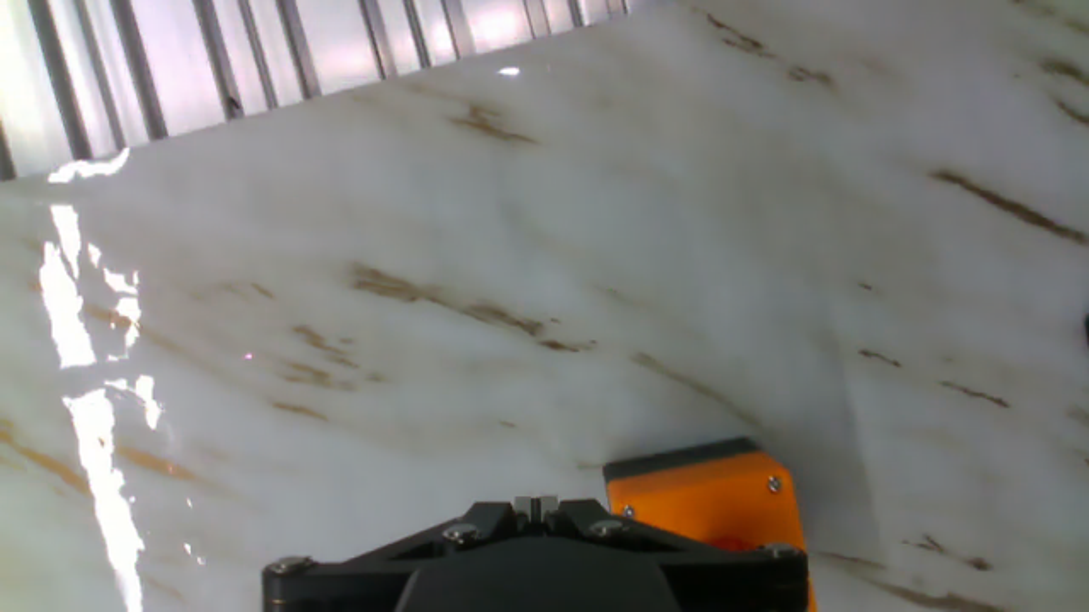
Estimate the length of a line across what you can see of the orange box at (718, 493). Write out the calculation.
Actual size: about 8.1 cm
Edges: (606, 491), (794, 495)
Size in pixels = sqrt((794 - 606)^2 + (495 - 491)^2) = 188 px
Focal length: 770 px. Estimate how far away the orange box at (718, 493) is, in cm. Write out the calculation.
Distance from the camera = focal length * actual size / size in pixels = 770 * 8.1 / 188 = 33.2 cm
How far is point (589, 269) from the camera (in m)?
0.383
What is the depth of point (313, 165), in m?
0.380
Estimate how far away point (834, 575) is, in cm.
39.0
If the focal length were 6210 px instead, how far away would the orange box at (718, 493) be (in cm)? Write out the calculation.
Distance from the camera = focal length * actual size / size in pixels = 6210 * 8.1 / 188 = 267.6 cm
